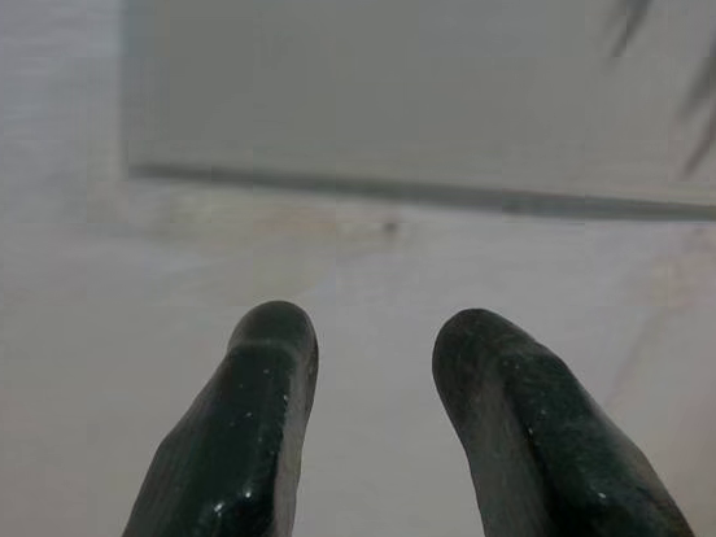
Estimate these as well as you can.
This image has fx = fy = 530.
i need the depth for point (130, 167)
Maybe 18.2 cm.

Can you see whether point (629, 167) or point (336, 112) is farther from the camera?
point (629, 167)

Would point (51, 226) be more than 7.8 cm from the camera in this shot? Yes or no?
Yes

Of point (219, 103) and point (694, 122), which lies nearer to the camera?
Closer: point (219, 103)

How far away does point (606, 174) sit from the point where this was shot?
The camera is 24.6 cm from point (606, 174).

